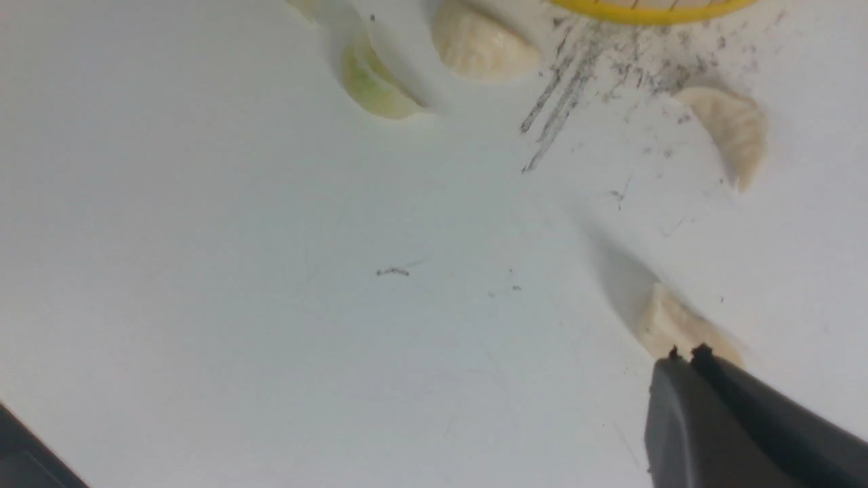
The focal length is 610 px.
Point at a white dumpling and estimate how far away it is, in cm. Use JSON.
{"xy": [483, 51], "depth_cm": 31.1}
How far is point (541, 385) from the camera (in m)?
0.309
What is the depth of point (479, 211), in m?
0.320
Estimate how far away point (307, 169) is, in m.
0.324
